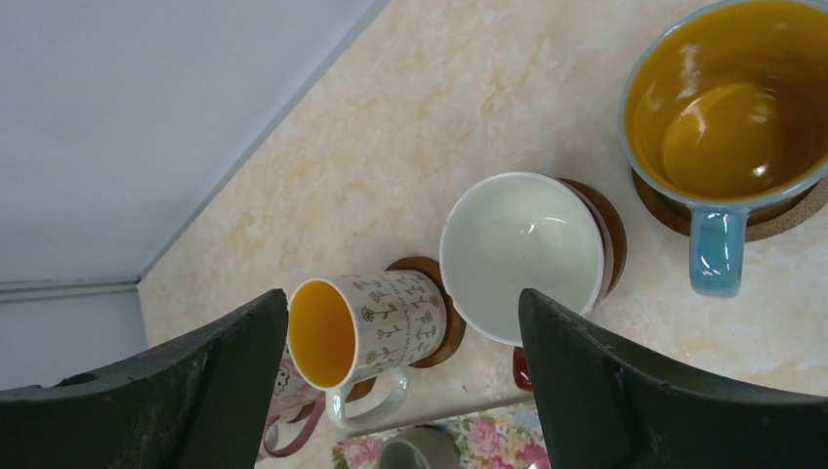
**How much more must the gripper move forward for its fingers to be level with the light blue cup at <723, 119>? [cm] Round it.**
Around 14 cm to go.

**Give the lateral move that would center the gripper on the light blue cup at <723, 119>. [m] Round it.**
Approximately 0.20 m to the right.

